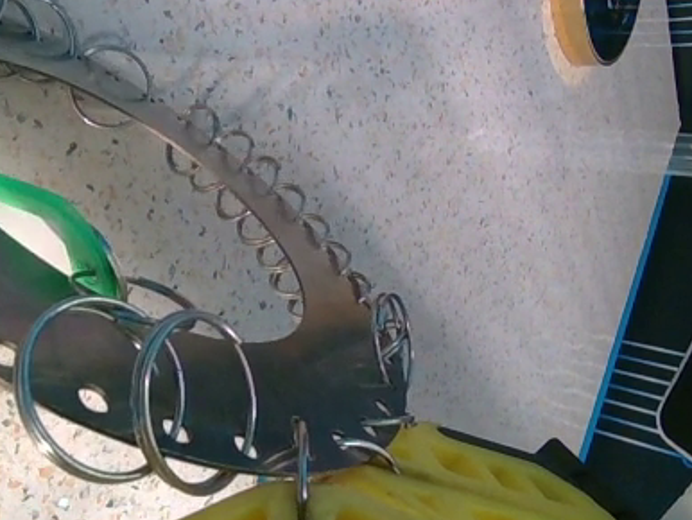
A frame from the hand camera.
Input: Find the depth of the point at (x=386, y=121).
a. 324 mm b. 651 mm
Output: a. 324 mm
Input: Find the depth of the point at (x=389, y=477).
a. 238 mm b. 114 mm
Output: b. 114 mm
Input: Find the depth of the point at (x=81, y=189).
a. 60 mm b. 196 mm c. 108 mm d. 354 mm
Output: b. 196 mm
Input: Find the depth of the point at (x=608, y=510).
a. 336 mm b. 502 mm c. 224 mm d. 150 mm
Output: d. 150 mm
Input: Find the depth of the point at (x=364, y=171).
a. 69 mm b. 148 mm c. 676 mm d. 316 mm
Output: d. 316 mm
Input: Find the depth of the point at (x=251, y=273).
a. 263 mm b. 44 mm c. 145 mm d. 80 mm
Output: a. 263 mm
